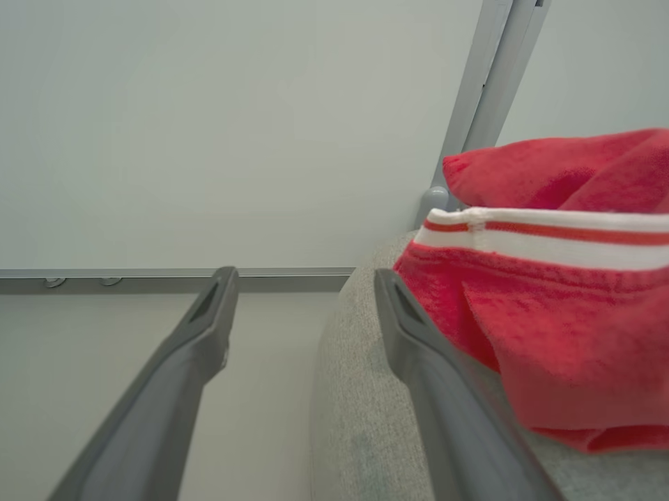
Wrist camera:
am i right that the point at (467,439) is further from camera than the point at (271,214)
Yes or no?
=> no
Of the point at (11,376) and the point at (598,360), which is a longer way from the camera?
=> the point at (11,376)
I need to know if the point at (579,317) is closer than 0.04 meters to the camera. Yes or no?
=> no
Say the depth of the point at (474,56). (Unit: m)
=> about 0.458 meters
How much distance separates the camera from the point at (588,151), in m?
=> about 0.137 meters
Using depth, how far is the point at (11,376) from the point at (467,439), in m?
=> about 0.690 meters
